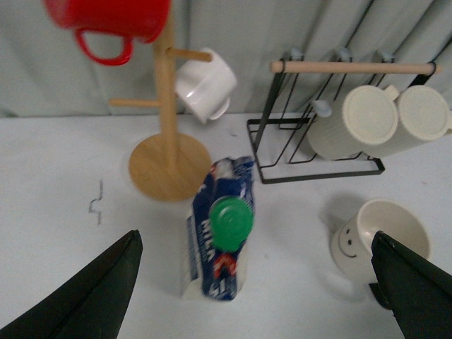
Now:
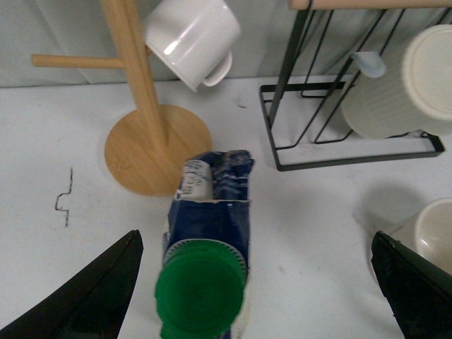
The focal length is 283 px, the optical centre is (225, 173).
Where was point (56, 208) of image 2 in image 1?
[90, 211]
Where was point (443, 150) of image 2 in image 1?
[384, 169]
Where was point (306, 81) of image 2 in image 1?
[282, 117]
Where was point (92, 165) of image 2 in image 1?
[117, 178]
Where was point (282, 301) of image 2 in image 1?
[268, 279]
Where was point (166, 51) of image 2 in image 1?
[187, 96]
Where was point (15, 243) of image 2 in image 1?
[59, 237]
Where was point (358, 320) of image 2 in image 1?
[323, 292]
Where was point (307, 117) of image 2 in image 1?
[283, 144]
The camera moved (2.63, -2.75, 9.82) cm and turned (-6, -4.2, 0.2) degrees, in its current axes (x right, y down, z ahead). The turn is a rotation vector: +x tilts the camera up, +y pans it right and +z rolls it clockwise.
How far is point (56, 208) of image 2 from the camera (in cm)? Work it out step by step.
In image 1: (90, 211)
Lens distortion: small
With the camera's turn undone = (90, 211) rotated by (6, 4.2, -0.2) degrees = (116, 181)
Disparity in x = 116 - 56 = 60 px
Pixels from centre = 116 - 225 = -109 px
Depth = (focal length * move right - pixels from centre * move ahead) / disparity = (283 * 2.63 - (-109) * 9.82) / 60 = (744.29 - (-1070.38)) / 60 = 1814.67 / 60 = 30.2 cm
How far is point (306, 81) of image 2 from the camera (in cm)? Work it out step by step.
In image 1: (282, 117)
Lens distortion: small
With the camera's turn undone = (282, 117) rotated by (6, 4.2, -0.2) degrees = (306, 84)
Disparity in y = 84 - 81 = 3 px, too small to triangulate
Depth by eye ≈ 37.8 cm
